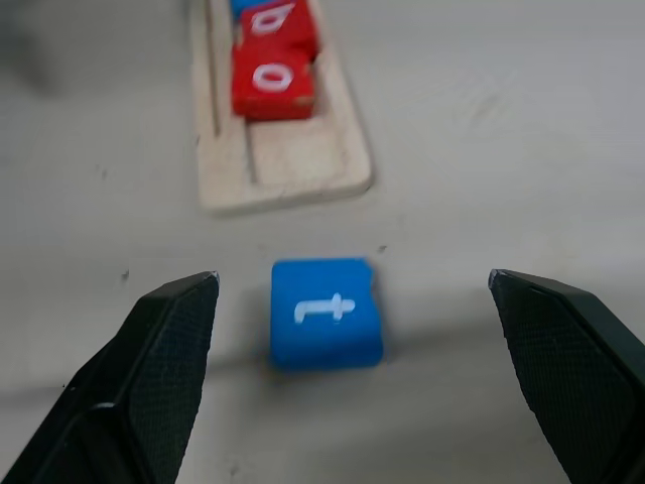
Query: Given the point at (324, 322) and the point at (485, 100), return the one farther from the camera.
Result: the point at (485, 100)
Query: Find how much deeper the point at (234, 67) is than the point at (331, 299) in this image. [cm] Spell it out.
Result: four centimetres
Query: Is it the point at (294, 109) or the point at (263, 259) that's closer to the camera?
Result: the point at (263, 259)
